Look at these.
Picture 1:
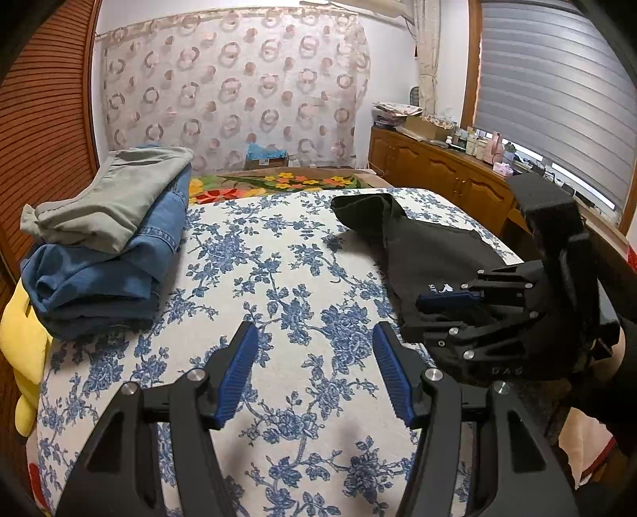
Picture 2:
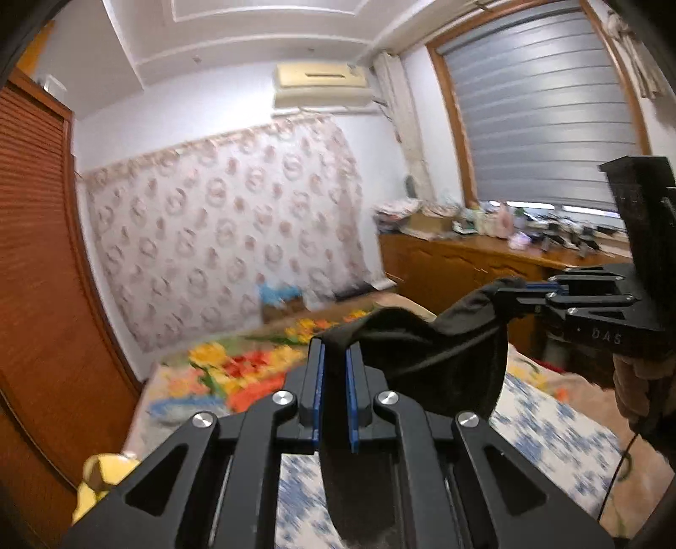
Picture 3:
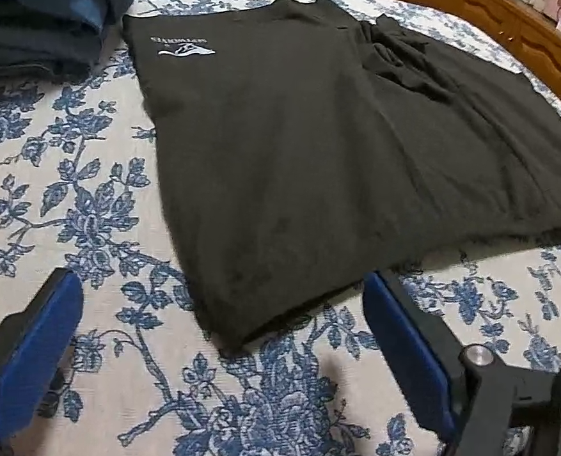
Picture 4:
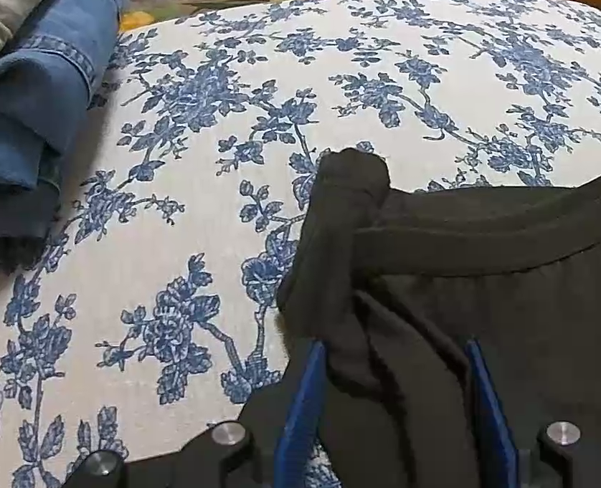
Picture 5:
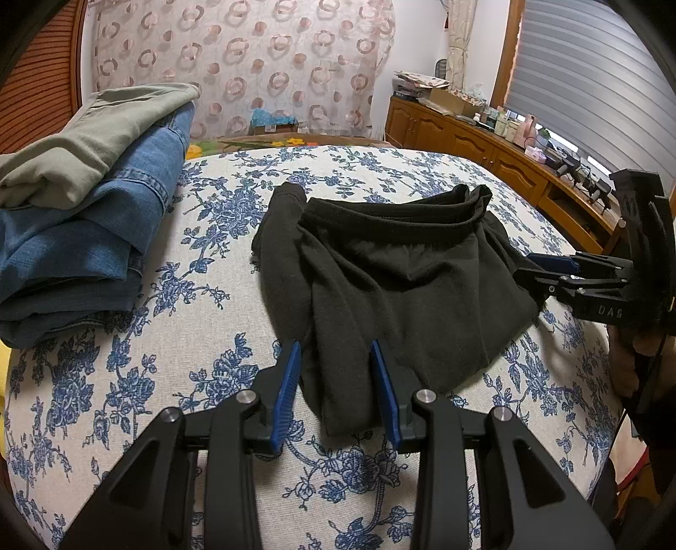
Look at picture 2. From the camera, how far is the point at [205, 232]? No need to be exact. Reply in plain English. The picture puts the point at [205, 232] at a depth of 6 feet.
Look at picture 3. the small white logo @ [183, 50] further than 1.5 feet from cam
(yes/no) No
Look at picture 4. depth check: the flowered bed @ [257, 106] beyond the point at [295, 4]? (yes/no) No
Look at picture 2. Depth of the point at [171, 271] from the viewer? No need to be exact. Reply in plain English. The depth at the point at [171, 271] is 6 feet.
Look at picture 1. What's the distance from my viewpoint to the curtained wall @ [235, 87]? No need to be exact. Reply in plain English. Relative to the camera, the curtained wall @ [235, 87] sits at a depth of 5 feet.
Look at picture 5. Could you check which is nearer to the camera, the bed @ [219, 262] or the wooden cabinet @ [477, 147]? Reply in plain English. Between the bed @ [219, 262] and the wooden cabinet @ [477, 147], the one closer to the camera is the bed.
